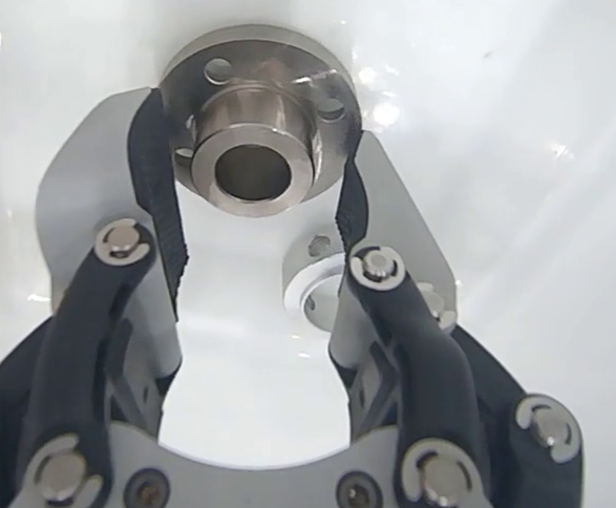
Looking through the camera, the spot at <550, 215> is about 173 mm away.
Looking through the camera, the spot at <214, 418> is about 270 mm away.
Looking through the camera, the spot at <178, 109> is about 117 mm away.
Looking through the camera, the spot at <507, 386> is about 89 mm away.
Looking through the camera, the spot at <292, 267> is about 173 mm away.
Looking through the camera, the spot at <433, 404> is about 76 mm away.
